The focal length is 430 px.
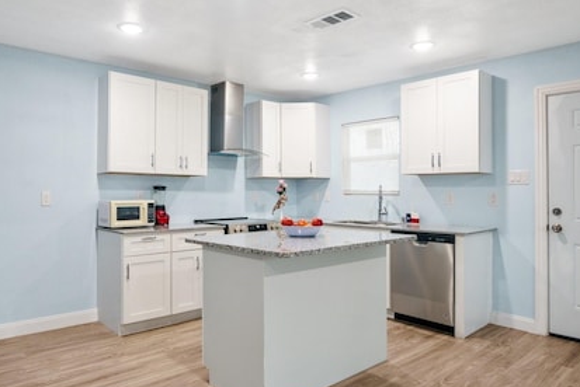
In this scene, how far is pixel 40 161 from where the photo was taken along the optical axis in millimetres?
3751

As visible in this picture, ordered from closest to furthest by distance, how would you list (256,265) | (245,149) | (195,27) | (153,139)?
(256,265) < (195,27) < (153,139) < (245,149)

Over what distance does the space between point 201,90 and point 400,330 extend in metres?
3.11

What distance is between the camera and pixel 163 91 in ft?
14.0

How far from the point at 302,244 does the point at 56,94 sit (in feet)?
9.35

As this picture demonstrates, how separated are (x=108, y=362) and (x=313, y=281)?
1.72 meters

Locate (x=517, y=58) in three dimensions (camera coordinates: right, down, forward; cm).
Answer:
(206, -124, 407)

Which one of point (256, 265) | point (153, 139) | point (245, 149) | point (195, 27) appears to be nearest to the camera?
point (256, 265)

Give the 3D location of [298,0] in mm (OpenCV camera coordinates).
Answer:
(49, -1277, 2851)

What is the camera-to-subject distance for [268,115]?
530 centimetres

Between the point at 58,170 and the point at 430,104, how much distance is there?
11.8ft

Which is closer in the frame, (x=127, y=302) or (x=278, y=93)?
(x=127, y=302)

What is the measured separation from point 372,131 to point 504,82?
59.8 inches

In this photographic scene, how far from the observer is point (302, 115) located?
17.8 ft

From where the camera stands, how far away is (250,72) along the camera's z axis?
14.9 ft

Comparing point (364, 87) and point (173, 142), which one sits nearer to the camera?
point (173, 142)

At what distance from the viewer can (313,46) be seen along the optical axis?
3.77 metres

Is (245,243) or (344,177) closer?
(245,243)

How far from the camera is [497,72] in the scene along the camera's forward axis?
165 inches

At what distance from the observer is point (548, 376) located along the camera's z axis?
3063mm

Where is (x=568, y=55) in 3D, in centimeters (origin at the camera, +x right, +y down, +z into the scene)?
(233, -117, 379)

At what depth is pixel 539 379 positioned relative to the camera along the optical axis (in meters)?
3.01

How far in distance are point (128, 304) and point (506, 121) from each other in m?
3.80
